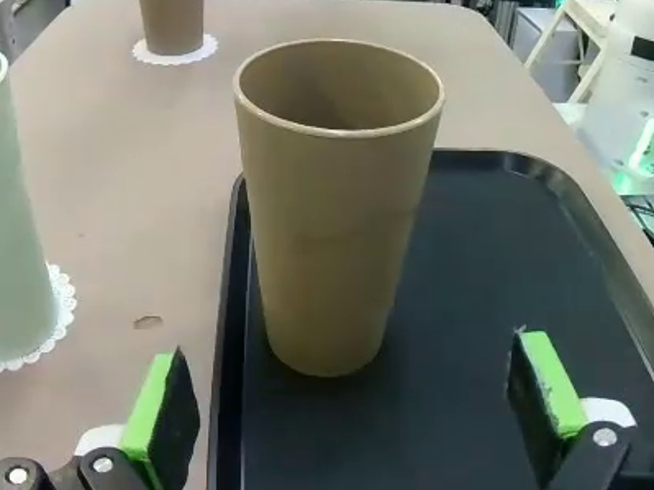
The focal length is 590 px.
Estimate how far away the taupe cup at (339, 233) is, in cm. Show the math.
True size ≈ 17.0 cm
Opposite edges: (339, 40), (339, 374)
Size in the image = 374 − 40 = 334 px
Distance from the camera = focal length × true size ÷ size in the image = 590 × 17.0 ÷ 334 = 30.0 cm
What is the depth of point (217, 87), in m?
0.57
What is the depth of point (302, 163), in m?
0.21
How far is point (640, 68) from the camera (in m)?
0.69
